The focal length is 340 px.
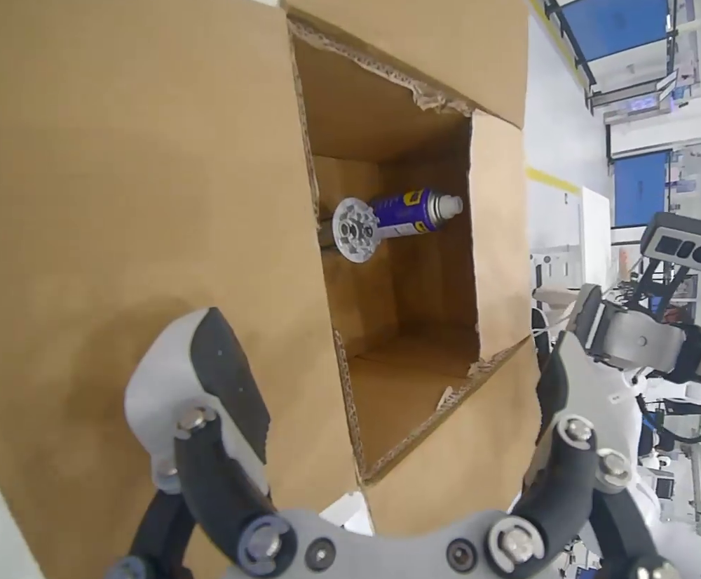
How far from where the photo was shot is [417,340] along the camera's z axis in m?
0.411

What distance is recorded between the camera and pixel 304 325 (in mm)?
157

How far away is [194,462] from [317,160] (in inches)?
13.16

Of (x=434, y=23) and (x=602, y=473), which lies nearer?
(x=602, y=473)

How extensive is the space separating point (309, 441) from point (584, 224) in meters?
1.611

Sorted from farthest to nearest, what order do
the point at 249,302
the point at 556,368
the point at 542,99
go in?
1. the point at 542,99
2. the point at 249,302
3. the point at 556,368

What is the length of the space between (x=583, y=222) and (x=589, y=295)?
1.419 meters

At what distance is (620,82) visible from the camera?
4.047 meters

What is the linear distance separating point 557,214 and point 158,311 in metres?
3.931

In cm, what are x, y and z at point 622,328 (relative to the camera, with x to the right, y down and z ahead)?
(22.4, 3.1, 24.8)

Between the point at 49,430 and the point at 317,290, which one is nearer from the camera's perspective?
the point at 49,430

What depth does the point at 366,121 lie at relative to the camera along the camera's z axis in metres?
0.285

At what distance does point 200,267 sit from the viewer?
0.421ft

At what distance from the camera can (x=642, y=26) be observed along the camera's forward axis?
3.039 meters

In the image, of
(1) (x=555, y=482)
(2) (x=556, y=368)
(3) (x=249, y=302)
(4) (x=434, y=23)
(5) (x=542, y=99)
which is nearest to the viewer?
(1) (x=555, y=482)

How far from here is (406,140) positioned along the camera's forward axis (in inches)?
13.02

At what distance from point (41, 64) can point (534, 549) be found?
16.7 cm

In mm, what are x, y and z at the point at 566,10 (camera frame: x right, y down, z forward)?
(2026, -2693, 3002)

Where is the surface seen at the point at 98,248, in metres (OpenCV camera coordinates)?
(-0.076, -0.012, 0.109)

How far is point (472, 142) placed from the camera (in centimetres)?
28.0

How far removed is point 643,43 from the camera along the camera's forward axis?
3291 millimetres

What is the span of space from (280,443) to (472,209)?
24.1 centimetres
